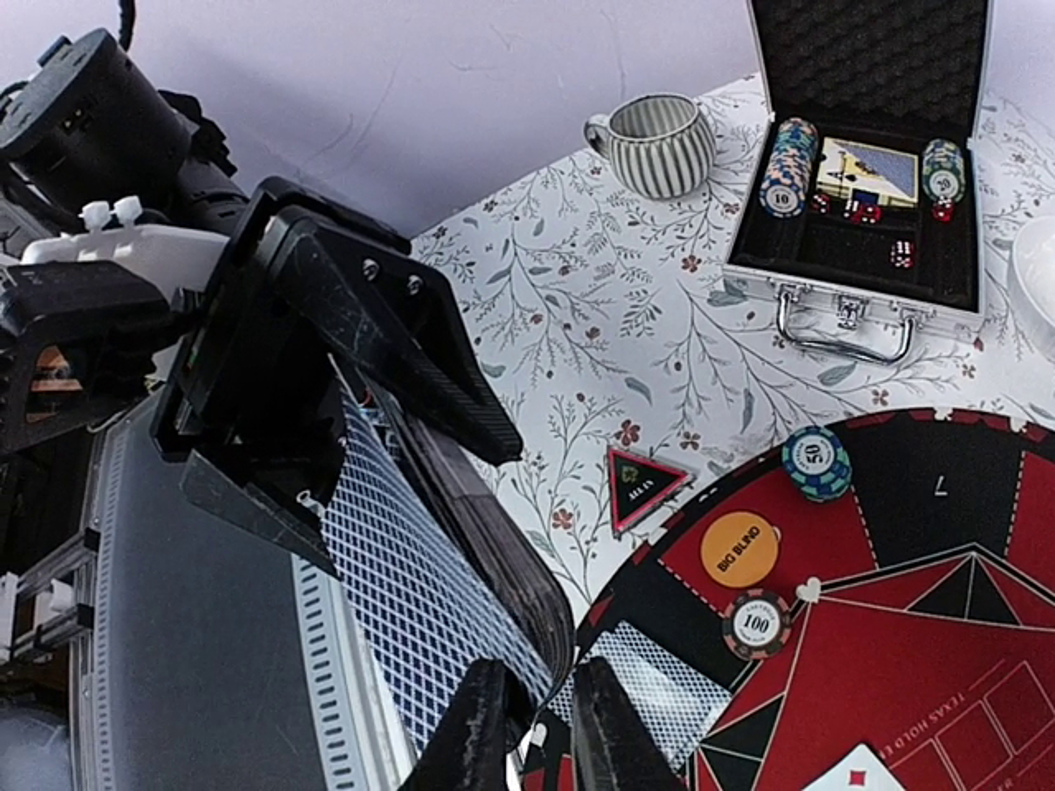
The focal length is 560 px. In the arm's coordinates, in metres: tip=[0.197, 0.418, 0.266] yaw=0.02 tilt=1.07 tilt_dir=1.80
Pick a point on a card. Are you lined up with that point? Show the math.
Card: pixel (851, 767)
Where the gripper would land if lowered vertically: (690, 701)
Gap right in the image ≈ 0.090 m
Gap up in the image ≈ -0.057 m
Image right, in the arm's axes = (cos(yaw), sin(yaw)) = (cos(0.02), sin(0.02)) = (1.000, 0.020)
Image up, in the arm's axes = (-sin(yaw), cos(yaw)) = (-0.020, 1.000)
Move = gap right × image right + gap up × image up = 0.090 × (1.000, 0.020) + (-0.057) × (-0.020, 1.000) = (0.091, -0.055) m
Goal = tip + move = (0.197, 0.418) + (0.091, -0.055) = (0.288, 0.363) m
Distance to move = √(0.091² + (-0.055)²) = 0.106 m
Lined up (within 0.02 m)? 0.106 ≥ 0.02, so no
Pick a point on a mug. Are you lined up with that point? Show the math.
Mug: pixel (656, 140)
Where the gripper would land if lowered vertically: (690, 701)
Gap right in the image ≈ 0.055 m, ignoring height (the point only appears left of the landing spot because of the viewpoint)
Gap up in the image ≈ 0.411 m
Image right, in the arm's axes = (cos(yaw), sin(yaw)) = (cos(0.02), sin(0.02)) = (1.000, 0.020)
Image up, in the arm's axes = (-sin(yaw), cos(yaw)) = (-0.020, 1.000)
Move = gap right × image right + gap up × image up = 0.055 × (1.000, 0.020) + 0.411 × (-0.020, 1.000) = (0.047, 0.412) m
Goal = tip + move = (0.197, 0.418) + (0.047, 0.412) = (0.244, 0.830) m
Distance to move = √(0.047² + 0.412²) = 0.415 m
Lined up (within 0.02 m)? 0.415 ≥ 0.02, so no
